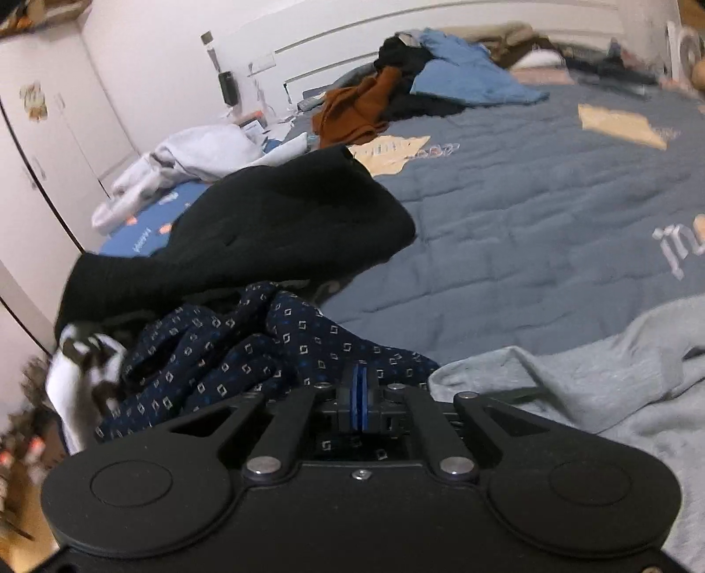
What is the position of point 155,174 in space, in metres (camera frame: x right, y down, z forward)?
(-0.520, -0.290, 0.676)

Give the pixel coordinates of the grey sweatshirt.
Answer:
(594, 388)

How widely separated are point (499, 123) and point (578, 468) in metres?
0.699

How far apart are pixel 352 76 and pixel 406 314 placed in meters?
1.215

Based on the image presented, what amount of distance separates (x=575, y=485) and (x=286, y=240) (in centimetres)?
32.9

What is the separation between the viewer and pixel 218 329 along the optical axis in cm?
18.3

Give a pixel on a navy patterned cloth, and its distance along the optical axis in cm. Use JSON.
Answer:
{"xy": [264, 352], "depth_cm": 18.2}

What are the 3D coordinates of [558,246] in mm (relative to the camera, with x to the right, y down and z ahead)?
(208, -46, 304)

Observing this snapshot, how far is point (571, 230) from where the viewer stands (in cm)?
31.5

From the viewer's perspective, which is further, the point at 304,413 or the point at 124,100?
the point at 124,100

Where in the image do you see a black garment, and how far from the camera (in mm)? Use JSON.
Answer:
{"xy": [287, 229], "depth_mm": 347}

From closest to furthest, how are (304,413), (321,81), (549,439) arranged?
1. (549,439)
2. (304,413)
3. (321,81)

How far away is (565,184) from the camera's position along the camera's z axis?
0.379m

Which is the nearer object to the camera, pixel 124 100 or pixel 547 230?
pixel 547 230

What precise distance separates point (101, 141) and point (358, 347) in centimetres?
212.3

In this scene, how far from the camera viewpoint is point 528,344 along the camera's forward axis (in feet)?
0.786

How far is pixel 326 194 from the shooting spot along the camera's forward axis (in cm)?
36.2

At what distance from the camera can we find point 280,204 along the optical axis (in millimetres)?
363

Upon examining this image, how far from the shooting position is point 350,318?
0.315m

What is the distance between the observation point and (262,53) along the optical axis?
1235 mm
